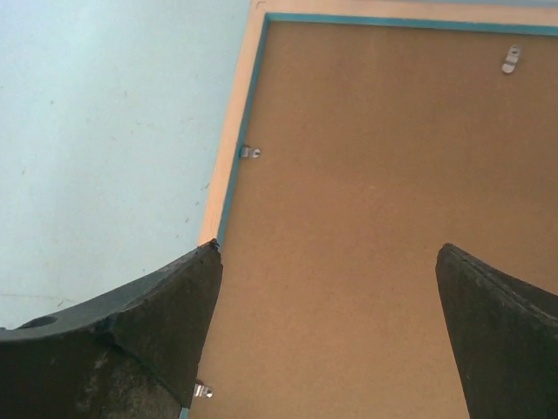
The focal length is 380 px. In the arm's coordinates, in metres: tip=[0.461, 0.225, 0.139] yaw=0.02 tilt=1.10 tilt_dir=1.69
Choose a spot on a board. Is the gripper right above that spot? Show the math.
Board: pixel (447, 157)
Where the gripper would land: (360, 266)
Offset right in the picture: about 0.064 m
Offset up in the picture: about 0.077 m
Picture right, in the arm's axes = (cos(yaw), sin(yaw)) = (cos(0.02), sin(0.02)) = (1.000, 0.020)
Picture up, in the arm's axes = (-sin(yaw), cos(yaw)) = (-0.020, 1.000)
Move = offset right * picture right + offset up * picture up = 0.064 * (1.000, 0.020) + 0.077 * (-0.020, 1.000) = (0.062, 0.078) m
Goal = tip + move = (0.461, 0.225) + (0.062, 0.078) = (0.523, 0.303) m
Distance to move = sqrt(0.062^2 + 0.078^2) = 0.100 m
Lined up (within 0.02 m)? 0.100 >= 0.02, so no
